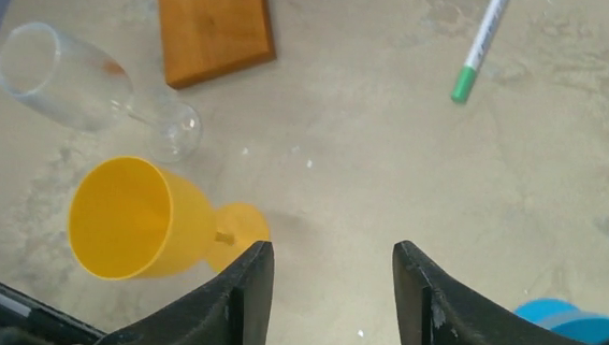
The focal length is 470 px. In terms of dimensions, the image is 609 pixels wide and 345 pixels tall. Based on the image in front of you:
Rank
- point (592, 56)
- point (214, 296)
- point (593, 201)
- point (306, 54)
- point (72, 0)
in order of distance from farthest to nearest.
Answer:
point (72, 0) > point (306, 54) > point (592, 56) > point (593, 201) > point (214, 296)

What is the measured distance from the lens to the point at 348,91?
45.9 cm

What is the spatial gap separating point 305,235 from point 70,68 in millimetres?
235

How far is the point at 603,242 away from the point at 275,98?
12.84 inches

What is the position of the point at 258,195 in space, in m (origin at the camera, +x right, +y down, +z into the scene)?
(-0.045, 0.023, 0.469)

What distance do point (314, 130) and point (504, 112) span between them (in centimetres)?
17.7

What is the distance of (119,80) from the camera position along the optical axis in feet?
1.32

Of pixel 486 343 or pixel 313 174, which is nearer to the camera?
pixel 486 343

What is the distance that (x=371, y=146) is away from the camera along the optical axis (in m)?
0.44

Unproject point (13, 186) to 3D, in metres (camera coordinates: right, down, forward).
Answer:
(-0.349, 0.018, 0.583)

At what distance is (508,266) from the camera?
1.229 feet

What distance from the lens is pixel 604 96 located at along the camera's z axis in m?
0.38

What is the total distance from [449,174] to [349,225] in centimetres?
10.1

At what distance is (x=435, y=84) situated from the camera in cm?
43.1

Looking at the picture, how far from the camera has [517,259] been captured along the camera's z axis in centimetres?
37.4

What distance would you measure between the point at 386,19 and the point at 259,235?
24.4 cm

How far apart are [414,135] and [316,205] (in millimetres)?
112

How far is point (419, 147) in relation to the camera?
423mm

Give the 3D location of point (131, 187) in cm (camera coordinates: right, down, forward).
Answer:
(-12.8, 1.2, 35.8)

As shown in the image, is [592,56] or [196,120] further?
[196,120]

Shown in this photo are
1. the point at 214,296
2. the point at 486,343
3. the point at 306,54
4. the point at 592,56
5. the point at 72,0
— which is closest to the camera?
the point at 486,343

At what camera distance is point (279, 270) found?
0.44 m
